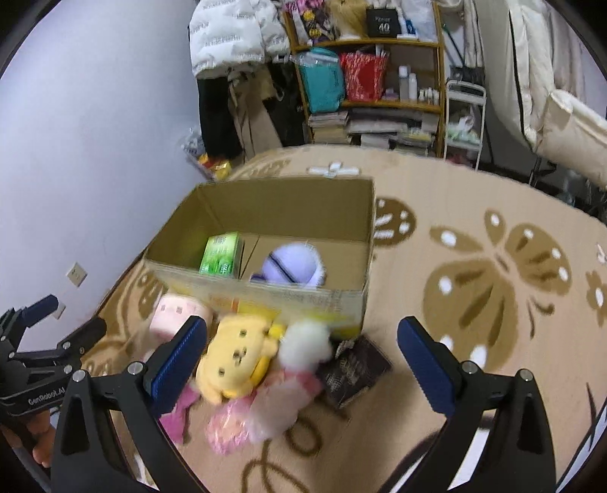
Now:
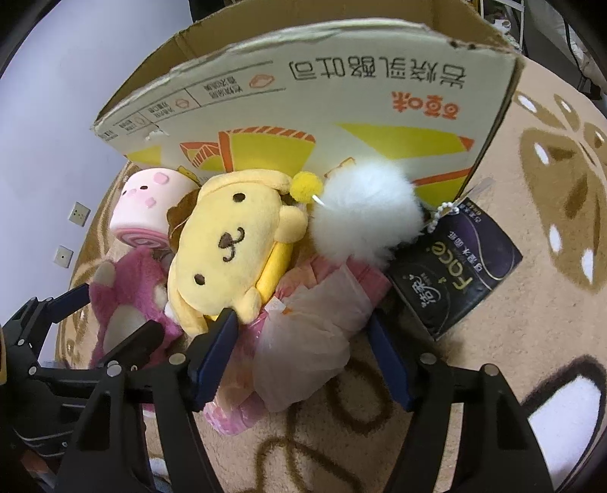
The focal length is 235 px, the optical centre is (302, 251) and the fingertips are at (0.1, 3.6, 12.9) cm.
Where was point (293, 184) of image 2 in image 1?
[270, 329]
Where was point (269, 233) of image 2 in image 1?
[258, 352]
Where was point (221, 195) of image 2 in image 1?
[233, 330]
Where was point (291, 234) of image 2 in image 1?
[269, 353]
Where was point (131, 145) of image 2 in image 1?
[175, 283]
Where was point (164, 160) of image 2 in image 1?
[193, 295]
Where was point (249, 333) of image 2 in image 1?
[245, 401]
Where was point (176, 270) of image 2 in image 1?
[206, 366]
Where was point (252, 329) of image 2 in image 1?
[247, 400]
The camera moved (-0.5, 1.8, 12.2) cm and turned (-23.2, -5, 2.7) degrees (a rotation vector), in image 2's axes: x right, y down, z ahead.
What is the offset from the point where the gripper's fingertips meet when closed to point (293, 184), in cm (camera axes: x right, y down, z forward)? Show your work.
Match in image 1: (270, 329)
Lens distortion: too large to triangulate
Estimated depth ≈ 11.0 cm
Right of the camera ≈ -0.4 cm
Down from the camera ≈ -3.3 cm
From the fingertips = (right, down, depth) - fingertips = (-0.4, -3.3, 11.0) - (0.1, 3.6, 12.9) = (-0.5, -6.9, -1.9) cm
Between the fingers? no
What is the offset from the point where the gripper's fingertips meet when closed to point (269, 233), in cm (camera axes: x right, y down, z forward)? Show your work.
Match in image 1: (258, 352)
Lens distortion: too large to triangulate
Estimated depth ≈ 11.4 cm
Right of the camera = (x - centre x) * depth / focal length = (269 - 302) * 11.4 / 235 = -1.6 cm
Down from the camera = (y - centre y) * depth / focal length = (233 - 251) * 11.4 / 235 = -0.9 cm
From the fingertips = (right, down, depth) - fingertips = (-1.6, -0.9, 11.4) - (0.1, 3.6, 12.9) = (-1.7, -4.5, -1.5) cm
Between the fingers? no
